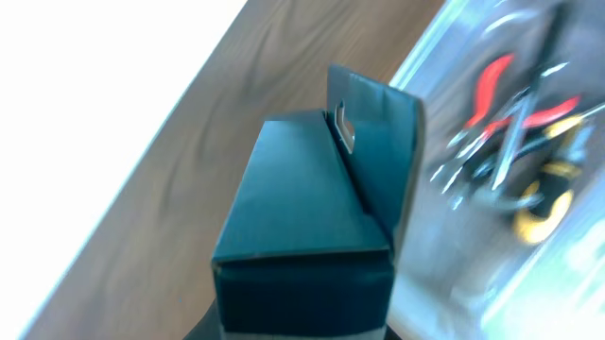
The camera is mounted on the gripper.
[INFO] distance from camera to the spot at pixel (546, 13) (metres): 0.30
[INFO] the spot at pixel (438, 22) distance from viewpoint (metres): 0.34
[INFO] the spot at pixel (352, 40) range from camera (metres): 0.38
